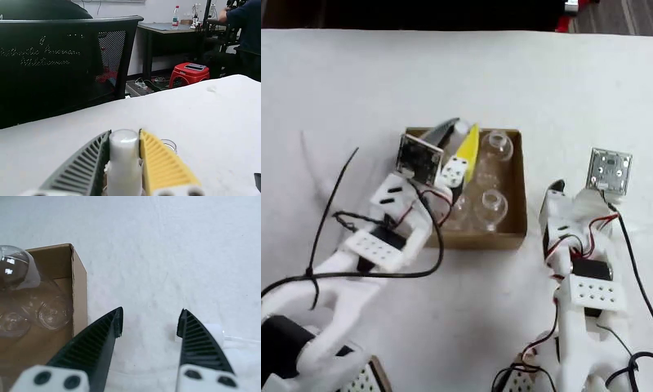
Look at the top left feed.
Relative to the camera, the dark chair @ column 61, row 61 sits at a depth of 1.5 ft.
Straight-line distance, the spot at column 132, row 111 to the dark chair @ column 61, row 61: 0.7 ft.
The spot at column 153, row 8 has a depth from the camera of 6.6 ft.
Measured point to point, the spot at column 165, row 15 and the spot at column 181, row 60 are 1.9 ft apart.
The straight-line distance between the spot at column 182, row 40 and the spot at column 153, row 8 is 1.5 ft.
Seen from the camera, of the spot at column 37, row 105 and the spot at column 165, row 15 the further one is the spot at column 165, row 15.
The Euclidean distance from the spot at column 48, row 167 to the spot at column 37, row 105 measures 0.9 ft.
